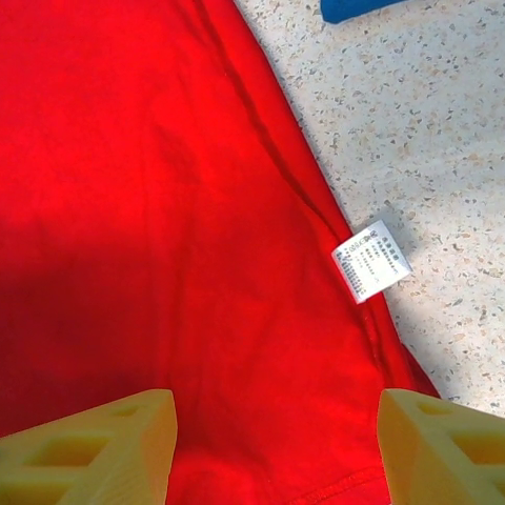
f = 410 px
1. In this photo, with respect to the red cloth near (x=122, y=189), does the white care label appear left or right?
right
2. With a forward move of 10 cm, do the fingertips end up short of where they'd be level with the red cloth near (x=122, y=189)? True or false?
true
